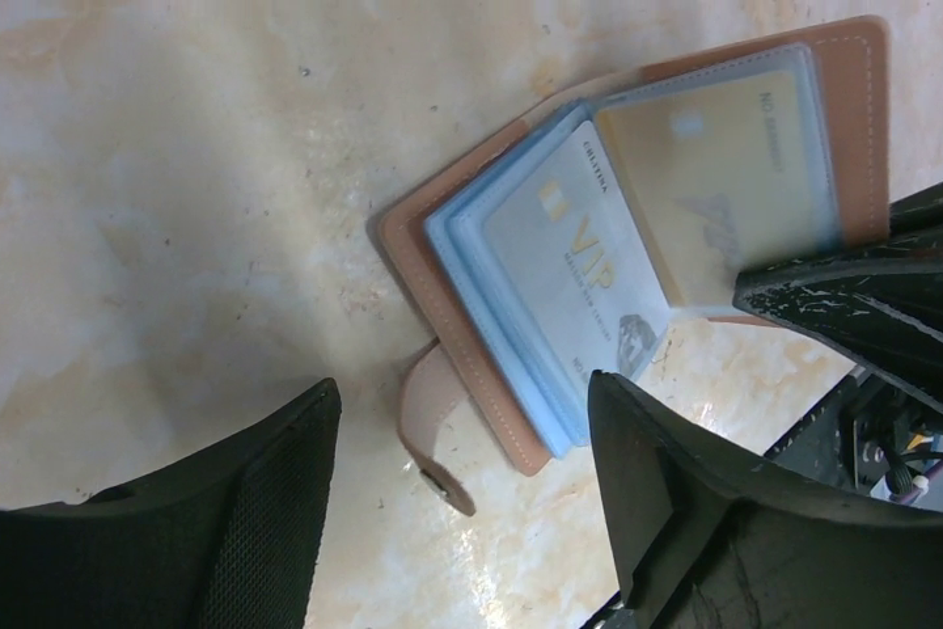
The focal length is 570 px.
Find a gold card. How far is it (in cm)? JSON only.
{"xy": [710, 157], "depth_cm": 16.4}
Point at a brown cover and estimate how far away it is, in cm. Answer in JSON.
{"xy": [845, 42], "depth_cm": 12.9}
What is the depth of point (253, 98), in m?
0.131
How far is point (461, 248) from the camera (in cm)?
15.4
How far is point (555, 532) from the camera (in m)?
0.215
